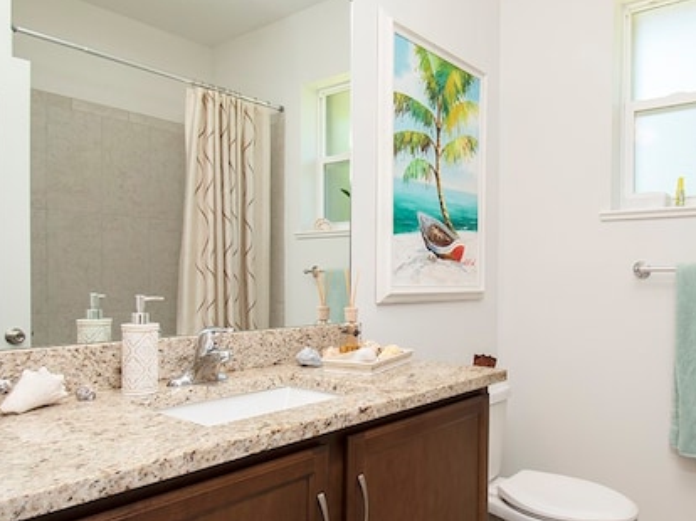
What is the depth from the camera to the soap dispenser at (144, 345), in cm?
123.8
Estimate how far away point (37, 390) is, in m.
1.05
